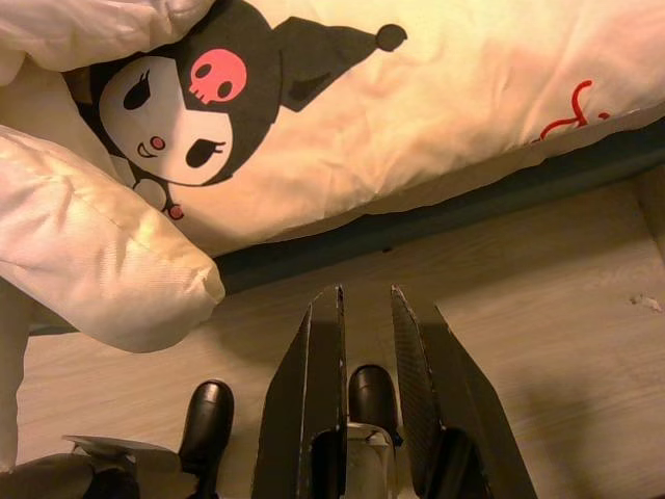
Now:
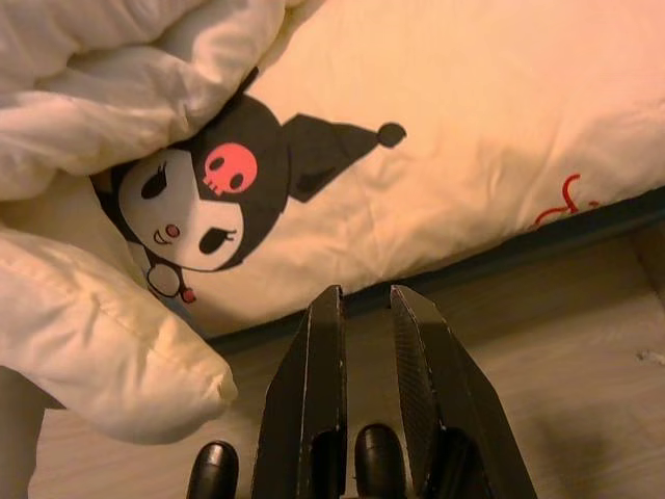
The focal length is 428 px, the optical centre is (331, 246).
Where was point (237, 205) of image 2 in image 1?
[226, 115]
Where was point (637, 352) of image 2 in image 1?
[630, 297]
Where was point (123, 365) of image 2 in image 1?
[101, 253]
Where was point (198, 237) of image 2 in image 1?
[185, 149]
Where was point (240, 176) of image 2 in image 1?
[229, 83]
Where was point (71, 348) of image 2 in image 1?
[44, 233]
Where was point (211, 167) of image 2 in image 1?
[197, 75]
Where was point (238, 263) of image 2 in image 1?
[228, 177]
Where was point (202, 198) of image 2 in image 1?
[188, 107]
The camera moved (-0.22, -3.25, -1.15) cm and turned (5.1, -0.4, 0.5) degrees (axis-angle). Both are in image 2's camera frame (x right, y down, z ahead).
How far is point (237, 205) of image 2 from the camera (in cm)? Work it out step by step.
In image 1: (226, 115)
Lens distortion: small
Without the rotation = (226, 115) rotated by (-5.1, 0.4, -0.5) degrees = (231, 157)
Disparity in y = 157 - 205 = -48 px
Pixels from centre = 157 - 246 = -89 px
Depth = (focal length * move down - pixels from centre * move ahead) / disparity = (428 * (-3.25) - (-89) * (-1.15)) / (-48) = (-1391 - 102.35) / (-48) = -1493.35 / (-48) = 31.1 cm
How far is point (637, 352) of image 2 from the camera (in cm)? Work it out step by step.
In image 1: (630, 297)
Lens distortion: small
Without the rotation = (630, 297) rotated by (-5.1, 0.4, -0.5) degrees = (639, 334)
Disparity in y = 334 - 352 = -18 px
Pixels from centre = 334 - 246 = 88 px
Depth = (focal length * move down - pixels from centre * move ahead) / disparity = (428 * (-3.25) - 88 * (-1.15)) / (-18) = (-1391 - (-101.2)) / (-18) = -1289.8 / (-18) = 71.7 cm
